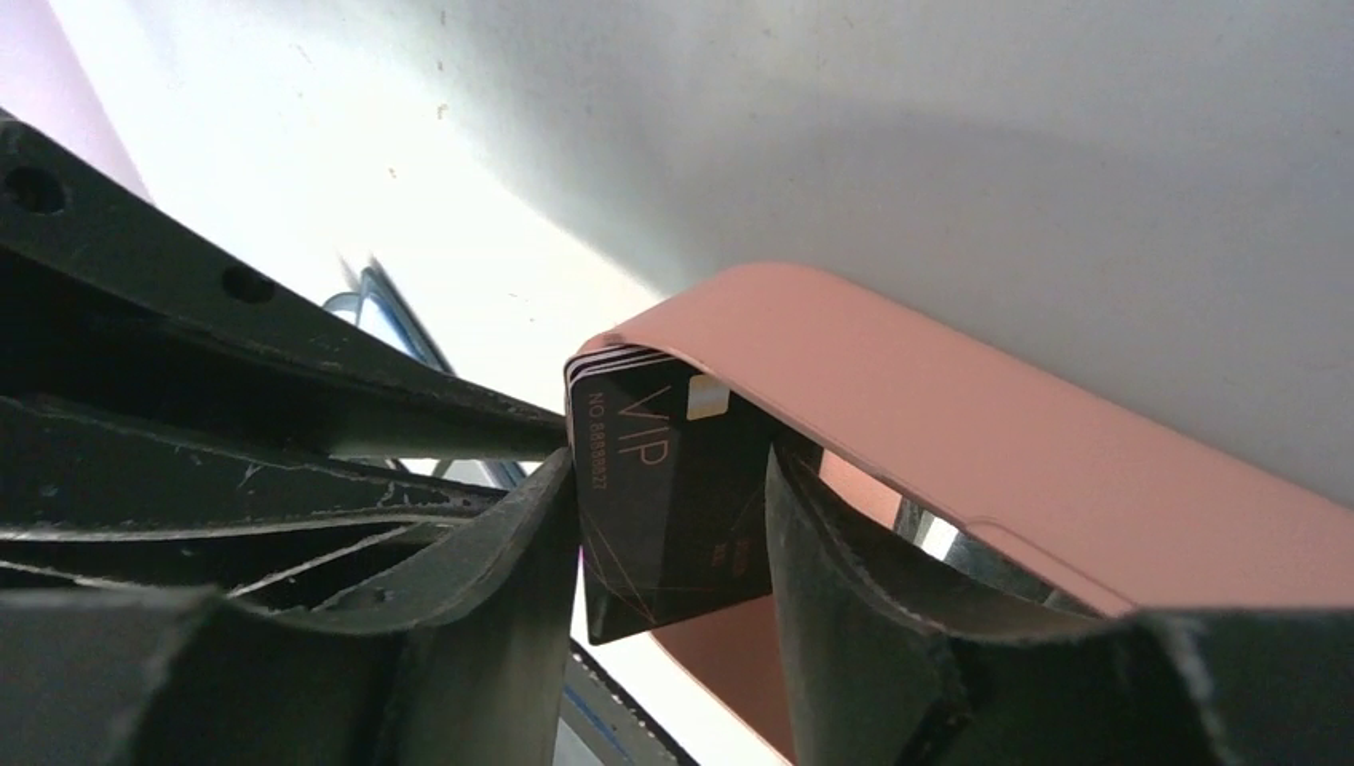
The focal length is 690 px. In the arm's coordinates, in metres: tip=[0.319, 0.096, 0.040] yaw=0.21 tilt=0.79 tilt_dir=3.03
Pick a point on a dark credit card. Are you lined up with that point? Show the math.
Dark credit card: pixel (669, 438)
Going straight down, the gripper lands at: (675, 461)
Error right in the picture ≈ 0.005 m
Error up in the picture ≈ 0.014 m
Picture right, in the arm's axes = (cos(yaw), sin(yaw)) = (cos(0.21), sin(0.21)) = (0.978, 0.208)
Picture up, in the arm's axes = (-sin(yaw), cos(yaw)) = (-0.208, 0.978)
Move = error right · picture right + error up · picture up = 0.005 · (0.978, 0.208) + 0.014 · (-0.208, 0.978) = (0.002, 0.015) m
Goal = tip + move = (0.319, 0.096) + (0.002, 0.015) = (0.321, 0.111) m
Length of the move = √(0.002² + 0.015²) = 0.015 m
Lined up (within 0.02 m)? 0.015 < 0.02, so yes
